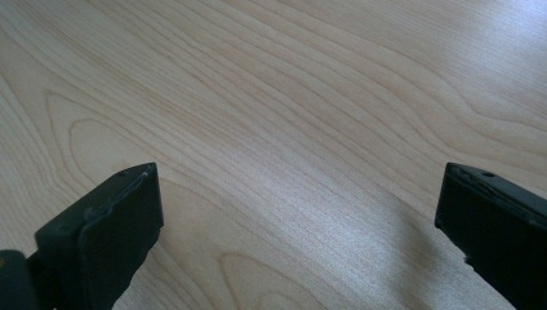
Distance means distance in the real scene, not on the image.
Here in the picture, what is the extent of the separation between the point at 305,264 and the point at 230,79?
0.315 feet

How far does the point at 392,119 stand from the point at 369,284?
0.073m

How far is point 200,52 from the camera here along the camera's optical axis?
156 mm

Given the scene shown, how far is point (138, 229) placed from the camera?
0.074 m

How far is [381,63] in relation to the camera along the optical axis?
0.146 metres

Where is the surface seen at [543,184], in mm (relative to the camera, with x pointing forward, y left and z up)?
(112, -108, -12)

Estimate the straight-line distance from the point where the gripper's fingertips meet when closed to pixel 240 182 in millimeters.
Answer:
24

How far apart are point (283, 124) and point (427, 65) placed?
0.271 feet

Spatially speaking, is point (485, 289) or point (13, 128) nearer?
point (485, 289)

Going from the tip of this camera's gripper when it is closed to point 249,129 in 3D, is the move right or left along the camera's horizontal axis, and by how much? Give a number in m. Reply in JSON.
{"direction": "left", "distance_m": 0.020}

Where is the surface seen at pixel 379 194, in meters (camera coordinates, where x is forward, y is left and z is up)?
(0.113, -0.043, -0.016)

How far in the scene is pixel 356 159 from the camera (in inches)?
4.74

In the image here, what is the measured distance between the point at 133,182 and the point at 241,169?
0.054 meters

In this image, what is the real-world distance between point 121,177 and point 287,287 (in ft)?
0.214

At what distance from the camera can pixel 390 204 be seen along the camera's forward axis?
0.363 feet

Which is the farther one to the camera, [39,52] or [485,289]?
[39,52]

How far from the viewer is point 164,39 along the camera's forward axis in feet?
0.533

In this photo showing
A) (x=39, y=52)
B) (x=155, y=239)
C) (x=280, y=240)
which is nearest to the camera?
(x=155, y=239)

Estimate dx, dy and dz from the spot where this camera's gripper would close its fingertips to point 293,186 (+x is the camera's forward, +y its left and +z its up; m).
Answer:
(0.004, 0.000, -0.007)

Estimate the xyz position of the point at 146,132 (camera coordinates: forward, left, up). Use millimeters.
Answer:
(132, 60, 10)

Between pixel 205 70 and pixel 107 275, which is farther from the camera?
pixel 205 70

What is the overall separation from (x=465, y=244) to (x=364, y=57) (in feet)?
0.348

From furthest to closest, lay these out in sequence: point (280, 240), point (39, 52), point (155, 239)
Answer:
point (39, 52) > point (280, 240) > point (155, 239)

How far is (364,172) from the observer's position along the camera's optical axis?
0.386ft

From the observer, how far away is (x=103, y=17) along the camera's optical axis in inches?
6.89

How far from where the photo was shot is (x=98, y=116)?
5.41 inches

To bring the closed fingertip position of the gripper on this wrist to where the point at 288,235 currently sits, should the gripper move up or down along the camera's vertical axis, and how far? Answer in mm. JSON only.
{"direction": "down", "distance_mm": 24}
